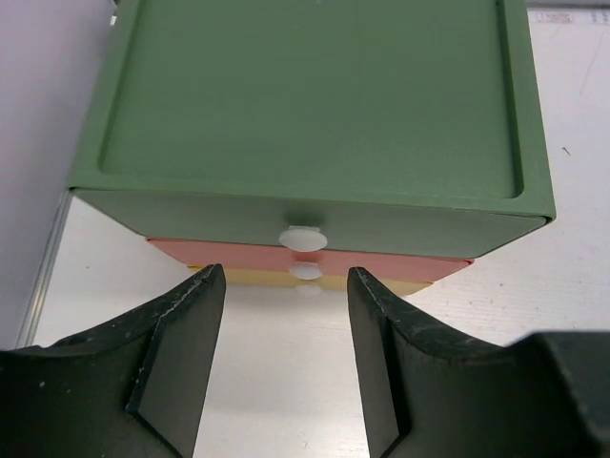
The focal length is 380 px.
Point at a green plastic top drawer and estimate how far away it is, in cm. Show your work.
Location: (377, 123)
Endpoints: (83, 129), (542, 129)
Size in the image = 542 − 83 = 459 px
Actual size ≈ 17.9 cm
Depth = focal length × actual size ÷ size in the image = 380 × 17.9 ÷ 459 = 14.8 cm
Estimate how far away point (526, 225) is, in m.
0.14
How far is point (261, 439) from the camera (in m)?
0.31
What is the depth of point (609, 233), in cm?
35.4
